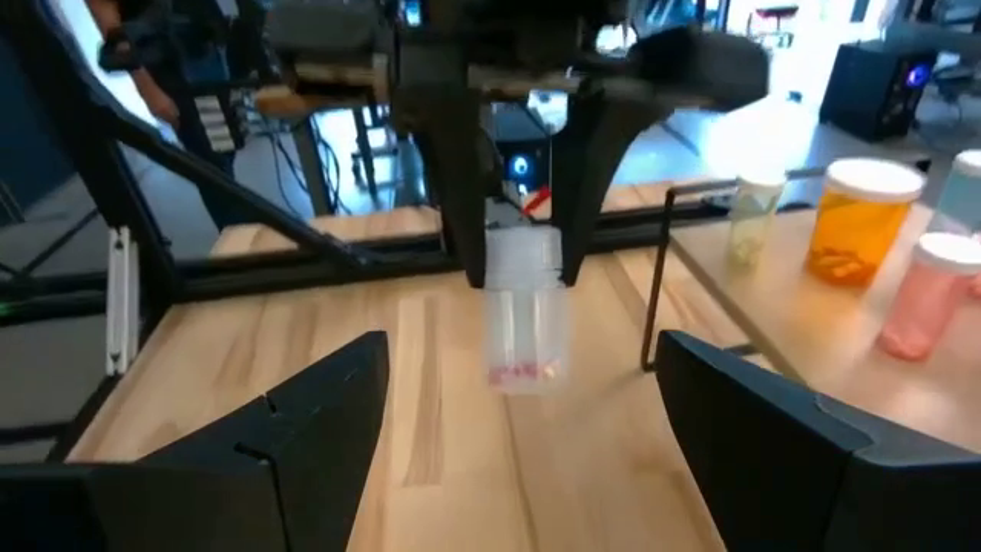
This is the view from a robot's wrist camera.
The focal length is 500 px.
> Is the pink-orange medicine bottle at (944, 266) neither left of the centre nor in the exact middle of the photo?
Yes.
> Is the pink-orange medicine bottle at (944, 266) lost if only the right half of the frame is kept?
No.
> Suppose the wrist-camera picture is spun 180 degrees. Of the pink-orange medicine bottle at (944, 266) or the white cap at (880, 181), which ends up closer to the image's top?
The pink-orange medicine bottle.
